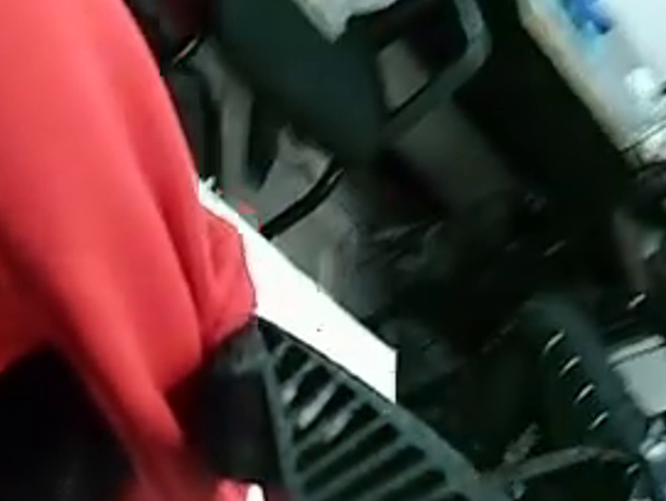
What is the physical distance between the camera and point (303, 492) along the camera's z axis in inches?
3.97

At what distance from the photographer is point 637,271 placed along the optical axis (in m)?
2.127

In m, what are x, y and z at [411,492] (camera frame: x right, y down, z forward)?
(0.007, 0.021, 0.100)

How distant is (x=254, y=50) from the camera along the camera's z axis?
1.788 m

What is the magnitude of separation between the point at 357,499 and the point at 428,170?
245.9 centimetres

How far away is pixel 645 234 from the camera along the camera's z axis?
7.014ft

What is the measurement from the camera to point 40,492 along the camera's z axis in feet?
0.322

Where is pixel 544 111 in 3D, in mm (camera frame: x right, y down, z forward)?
(419, -277, 2220)

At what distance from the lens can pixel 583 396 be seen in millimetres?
1779

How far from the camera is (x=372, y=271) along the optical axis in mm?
2533

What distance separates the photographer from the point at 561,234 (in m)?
2.303

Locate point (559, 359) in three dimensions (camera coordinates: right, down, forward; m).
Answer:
(0.361, 0.174, 1.824)

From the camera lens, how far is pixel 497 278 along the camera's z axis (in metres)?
2.350
